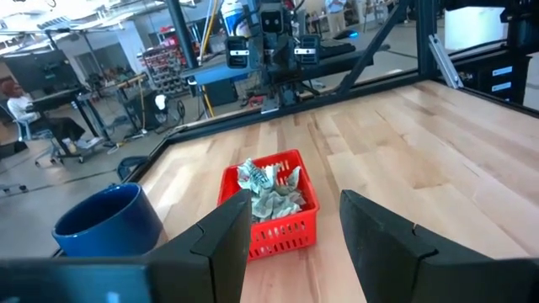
1. lateral/vertical alignment correction for the dark blue mug near <111, 226>
0.188m left, then 0.123m down.
2. Is the red basket near <285, 234> inside 0.06m of the manipulator's finger tips?
No.
3. After going 0.2m forward, am I still short of the dark blue mug near <111, 226>?
No.
